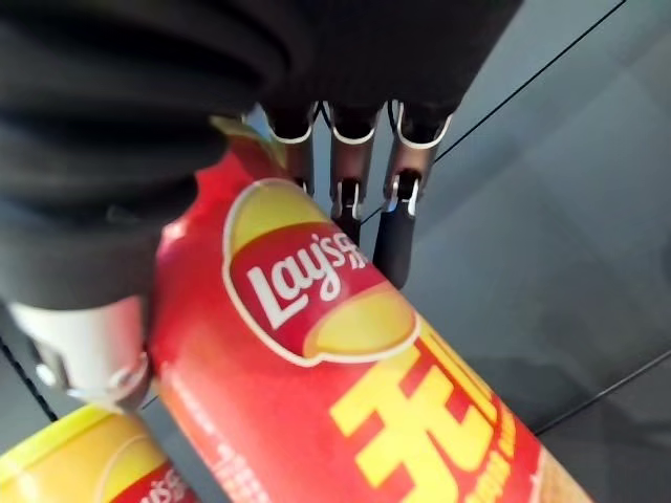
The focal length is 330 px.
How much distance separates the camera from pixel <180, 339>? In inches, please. ~3.1 in
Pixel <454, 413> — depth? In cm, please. ~7.6 cm
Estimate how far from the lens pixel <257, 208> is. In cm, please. ~8.5 cm
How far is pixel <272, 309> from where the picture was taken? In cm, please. ~7.7 cm
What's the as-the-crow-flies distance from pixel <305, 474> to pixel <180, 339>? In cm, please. ~4.1 cm
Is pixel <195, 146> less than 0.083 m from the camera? Yes
